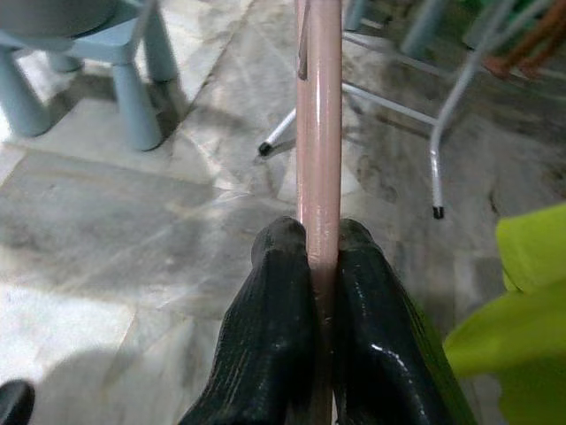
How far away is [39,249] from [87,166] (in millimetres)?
221

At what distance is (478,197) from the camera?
40.67 inches

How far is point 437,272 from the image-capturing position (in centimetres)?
88.9

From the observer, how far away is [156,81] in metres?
1.025

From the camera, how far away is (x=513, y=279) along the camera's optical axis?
1.411 feet

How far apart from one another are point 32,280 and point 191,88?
63.2 centimetres

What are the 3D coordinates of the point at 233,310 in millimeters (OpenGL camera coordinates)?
(-9, -18, -64)

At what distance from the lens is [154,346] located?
0.706m

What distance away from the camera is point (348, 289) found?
0.210 ft

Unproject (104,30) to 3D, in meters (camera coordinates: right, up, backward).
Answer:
(-0.339, 0.338, -0.686)

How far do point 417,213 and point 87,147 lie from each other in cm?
86.5

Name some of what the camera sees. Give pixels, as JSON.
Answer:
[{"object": "thin pink plastic hanger", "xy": [318, 133]}]

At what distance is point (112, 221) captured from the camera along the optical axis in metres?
0.812

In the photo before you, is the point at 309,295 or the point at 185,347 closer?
the point at 309,295

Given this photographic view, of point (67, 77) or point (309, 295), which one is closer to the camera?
point (309, 295)

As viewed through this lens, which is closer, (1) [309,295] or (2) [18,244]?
(1) [309,295]

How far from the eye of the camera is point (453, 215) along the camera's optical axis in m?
0.983

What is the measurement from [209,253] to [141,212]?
0.187m
